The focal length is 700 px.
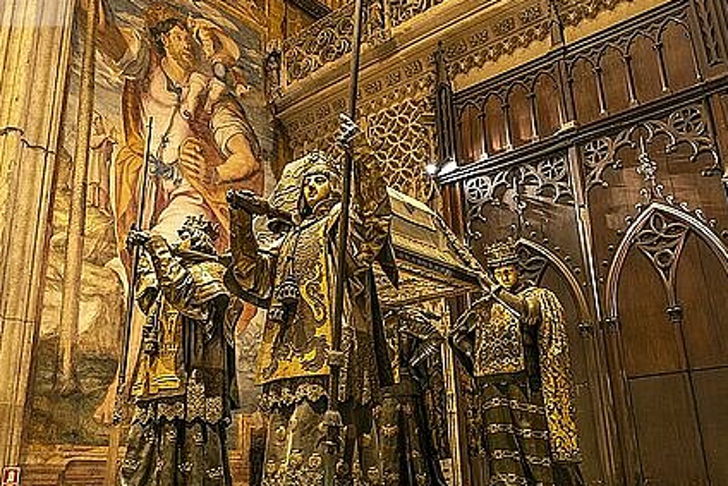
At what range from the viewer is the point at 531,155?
8.78 meters

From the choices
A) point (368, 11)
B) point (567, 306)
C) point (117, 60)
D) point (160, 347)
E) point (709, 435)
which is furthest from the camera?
point (368, 11)

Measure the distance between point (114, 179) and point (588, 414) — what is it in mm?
6391

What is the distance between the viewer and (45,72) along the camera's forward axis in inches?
315

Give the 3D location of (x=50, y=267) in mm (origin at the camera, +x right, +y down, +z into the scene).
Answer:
(-3608, 277, 7861)

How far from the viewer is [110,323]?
8389mm

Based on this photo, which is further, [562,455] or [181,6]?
[181,6]

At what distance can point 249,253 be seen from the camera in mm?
4090

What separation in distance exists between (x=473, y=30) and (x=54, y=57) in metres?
5.69

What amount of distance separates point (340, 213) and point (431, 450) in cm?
307

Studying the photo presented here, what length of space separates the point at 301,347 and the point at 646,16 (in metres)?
6.91

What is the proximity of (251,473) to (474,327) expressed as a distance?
203 inches

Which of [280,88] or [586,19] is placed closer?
[586,19]

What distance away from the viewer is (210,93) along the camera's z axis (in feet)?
36.0

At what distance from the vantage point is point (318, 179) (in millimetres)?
3924

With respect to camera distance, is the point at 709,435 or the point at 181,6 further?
the point at 181,6

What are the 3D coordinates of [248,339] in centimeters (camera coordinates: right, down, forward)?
(-170, 141, 1018)

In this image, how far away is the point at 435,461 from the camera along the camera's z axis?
5.86m

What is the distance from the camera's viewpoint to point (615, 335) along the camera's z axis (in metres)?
7.63

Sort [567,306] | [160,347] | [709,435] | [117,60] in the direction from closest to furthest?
[160,347]
[709,435]
[567,306]
[117,60]

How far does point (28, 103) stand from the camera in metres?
7.68

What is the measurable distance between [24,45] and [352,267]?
6.18m

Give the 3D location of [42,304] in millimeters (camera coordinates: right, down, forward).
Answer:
(-3601, 692, 7630)
